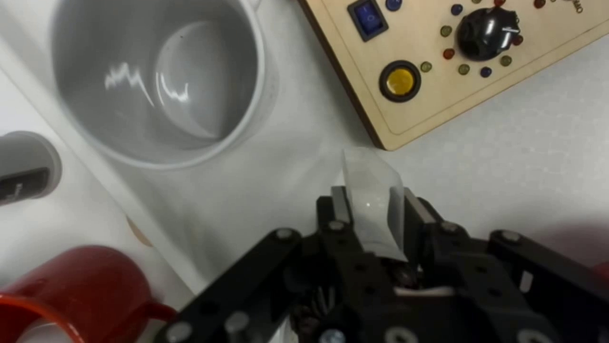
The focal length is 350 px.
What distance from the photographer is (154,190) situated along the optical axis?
0.23 metres

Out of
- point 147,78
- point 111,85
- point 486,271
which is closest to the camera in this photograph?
point 486,271

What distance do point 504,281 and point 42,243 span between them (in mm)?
279

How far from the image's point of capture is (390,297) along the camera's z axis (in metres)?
0.09

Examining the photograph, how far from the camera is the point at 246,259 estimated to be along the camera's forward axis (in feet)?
0.35

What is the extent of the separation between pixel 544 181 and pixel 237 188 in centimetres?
20.5

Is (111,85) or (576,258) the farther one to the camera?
(576,258)

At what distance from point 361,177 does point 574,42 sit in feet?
0.47

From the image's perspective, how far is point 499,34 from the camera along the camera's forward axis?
0.598ft

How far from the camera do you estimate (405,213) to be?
15.3 cm

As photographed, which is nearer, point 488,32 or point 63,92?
point 63,92

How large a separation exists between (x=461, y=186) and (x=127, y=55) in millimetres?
215

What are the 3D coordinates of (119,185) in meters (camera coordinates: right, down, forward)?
(-0.112, 0.008, 0.213)

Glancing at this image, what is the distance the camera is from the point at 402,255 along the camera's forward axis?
0.13 meters

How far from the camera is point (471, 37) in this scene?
0.18m

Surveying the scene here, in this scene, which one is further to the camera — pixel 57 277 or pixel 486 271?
pixel 57 277

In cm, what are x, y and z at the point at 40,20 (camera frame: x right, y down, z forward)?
(-16.6, -9.5, 22.0)

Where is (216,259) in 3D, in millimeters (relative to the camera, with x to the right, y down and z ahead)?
(-60, 61, 242)

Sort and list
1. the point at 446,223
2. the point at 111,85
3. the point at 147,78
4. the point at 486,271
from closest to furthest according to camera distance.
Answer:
the point at 486,271, the point at 446,223, the point at 111,85, the point at 147,78

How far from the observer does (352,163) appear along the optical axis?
0.577 feet

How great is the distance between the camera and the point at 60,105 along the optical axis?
134 mm

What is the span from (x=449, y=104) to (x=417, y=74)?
25 millimetres

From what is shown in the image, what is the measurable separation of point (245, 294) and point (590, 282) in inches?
3.77
